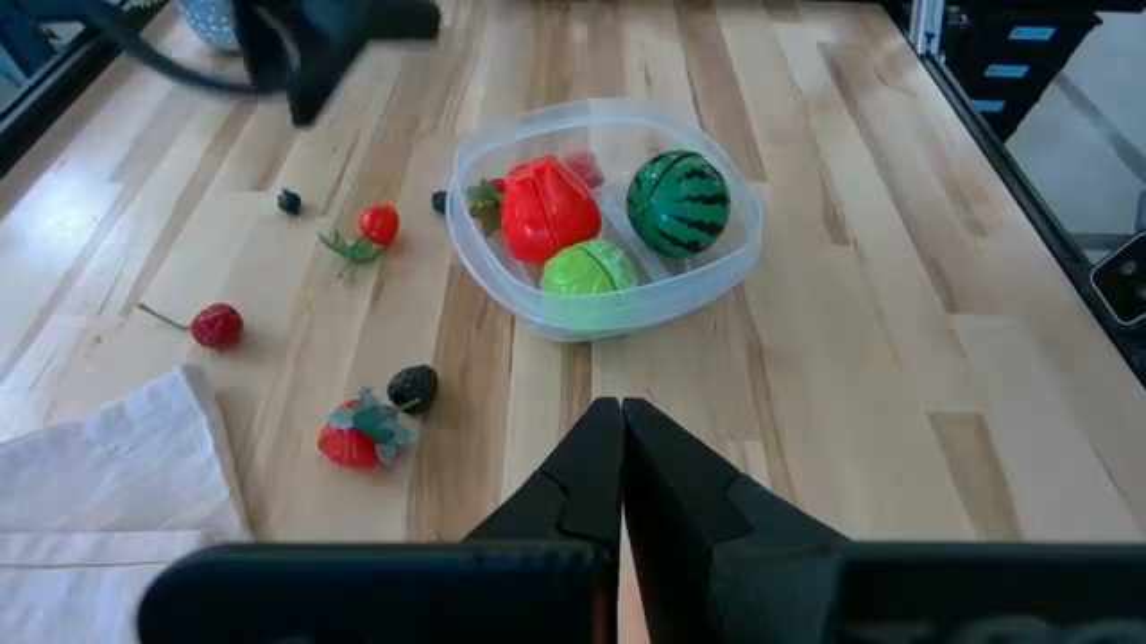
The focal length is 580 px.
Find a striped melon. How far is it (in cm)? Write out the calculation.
Pixel: (677, 203)
Opposite edges: (641, 167), (715, 240)
Apparent span = √((715 − 641)² + (240 − 167)²) = 104 px
Real span ≈ 6.0 cm
Depth = focal length × real span / apparent span = 580 × 6.0 / 104 = 33.5 cm
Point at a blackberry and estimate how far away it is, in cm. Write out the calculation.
Pixel: (412, 385)
Opposite edges: (387, 389), (436, 389)
Apparent span = 436 − 387 = 49 px
Real span ≈ 2.5 cm
Depth = focal length × real span / apparent span = 580 × 2.5 / 49 = 29.6 cm
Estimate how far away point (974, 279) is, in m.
0.377
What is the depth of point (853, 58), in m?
0.551
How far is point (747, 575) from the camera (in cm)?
5.0
